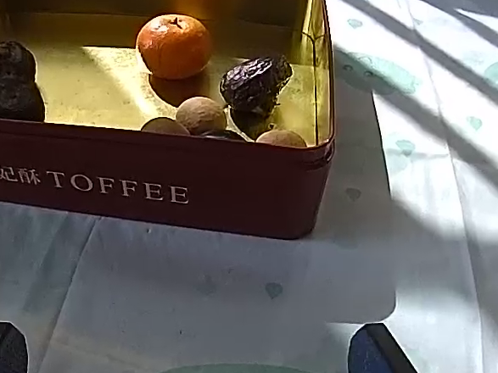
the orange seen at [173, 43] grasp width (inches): 1.7
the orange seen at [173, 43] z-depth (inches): 10.9
